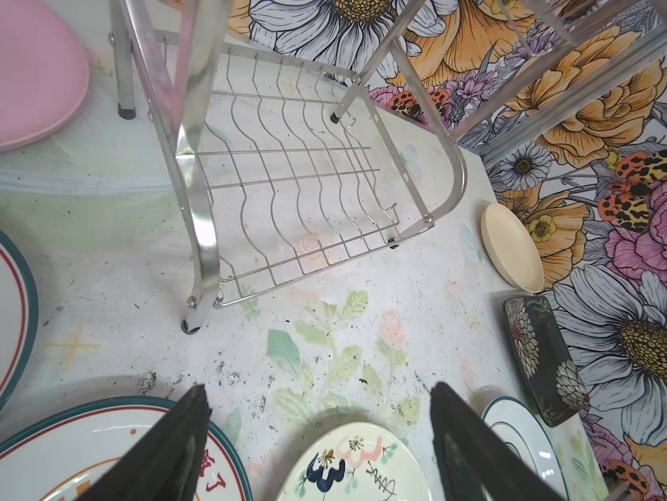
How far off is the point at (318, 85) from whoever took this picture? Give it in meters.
roughly 0.499 m
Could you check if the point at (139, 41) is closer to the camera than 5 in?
no
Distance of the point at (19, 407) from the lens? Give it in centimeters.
roughly 18.5 cm
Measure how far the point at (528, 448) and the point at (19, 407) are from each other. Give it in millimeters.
roughly 597 mm
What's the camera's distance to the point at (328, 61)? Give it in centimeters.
roughly 52.8 cm
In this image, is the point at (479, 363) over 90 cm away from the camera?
no
